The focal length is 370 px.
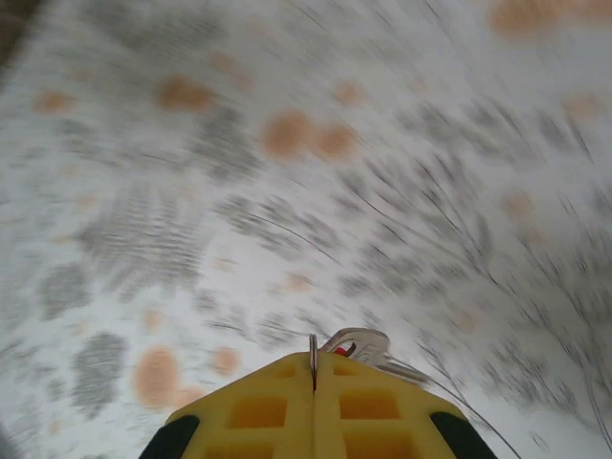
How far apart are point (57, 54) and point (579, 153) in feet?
1.903

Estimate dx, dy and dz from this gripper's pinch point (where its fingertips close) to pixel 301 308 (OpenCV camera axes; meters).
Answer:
(-0.006, 0.013, 0.135)

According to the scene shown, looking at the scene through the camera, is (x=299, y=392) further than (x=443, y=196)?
No

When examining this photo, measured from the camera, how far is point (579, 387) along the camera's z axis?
161 millimetres

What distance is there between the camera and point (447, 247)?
0.203m

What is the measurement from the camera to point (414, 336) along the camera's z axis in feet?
0.643

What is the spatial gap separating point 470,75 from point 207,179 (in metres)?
0.201

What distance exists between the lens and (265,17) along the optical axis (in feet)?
1.081

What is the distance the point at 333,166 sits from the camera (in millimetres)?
250

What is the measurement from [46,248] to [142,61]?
212 mm

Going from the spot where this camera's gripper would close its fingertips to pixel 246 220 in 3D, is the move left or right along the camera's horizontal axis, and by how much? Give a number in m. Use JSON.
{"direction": "left", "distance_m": 0.046}

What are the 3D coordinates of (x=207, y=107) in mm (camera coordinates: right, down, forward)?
(-88, -106, 323)

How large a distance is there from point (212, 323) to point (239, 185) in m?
0.101

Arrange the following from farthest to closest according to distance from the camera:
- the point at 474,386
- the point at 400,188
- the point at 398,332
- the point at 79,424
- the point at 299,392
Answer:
1. the point at 79,424
2. the point at 400,188
3. the point at 398,332
4. the point at 474,386
5. the point at 299,392

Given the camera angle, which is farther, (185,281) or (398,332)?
(185,281)

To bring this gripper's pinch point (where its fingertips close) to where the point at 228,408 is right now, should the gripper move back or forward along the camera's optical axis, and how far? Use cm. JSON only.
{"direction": "back", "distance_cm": 2.6}

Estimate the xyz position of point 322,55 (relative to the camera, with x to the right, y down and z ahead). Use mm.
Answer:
(11, -133, 286)

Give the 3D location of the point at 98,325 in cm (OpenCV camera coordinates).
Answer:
(-16.8, 7.7, 29.5)

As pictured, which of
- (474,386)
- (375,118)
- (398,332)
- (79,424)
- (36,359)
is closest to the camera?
(474,386)

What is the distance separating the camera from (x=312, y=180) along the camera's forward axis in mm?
254

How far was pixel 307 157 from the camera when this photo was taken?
0.262 metres

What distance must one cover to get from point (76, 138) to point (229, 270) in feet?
0.885

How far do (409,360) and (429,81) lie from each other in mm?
172

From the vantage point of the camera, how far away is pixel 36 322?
1.076ft

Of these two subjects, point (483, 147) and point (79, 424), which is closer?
point (483, 147)

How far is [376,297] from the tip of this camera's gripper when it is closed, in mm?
123

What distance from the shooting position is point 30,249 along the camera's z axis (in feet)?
1.206
